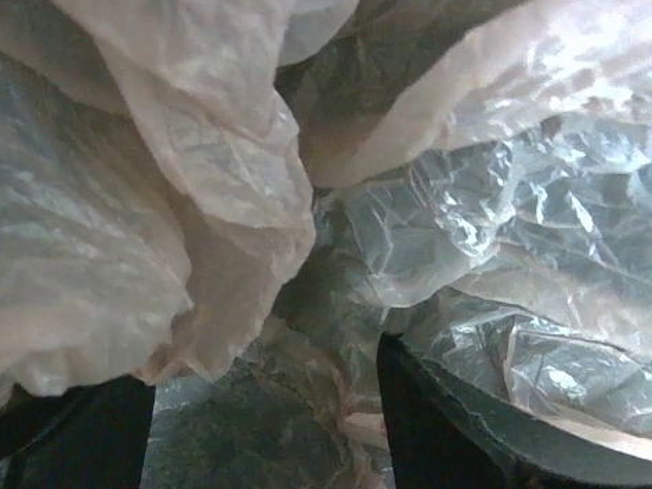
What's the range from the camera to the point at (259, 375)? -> 6 in
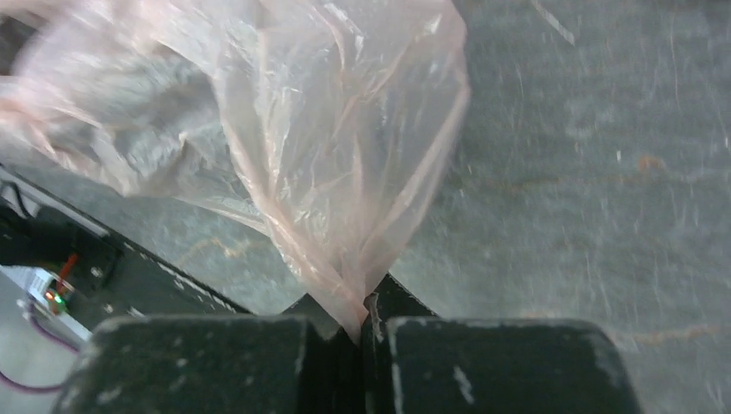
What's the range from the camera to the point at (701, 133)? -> 12 in
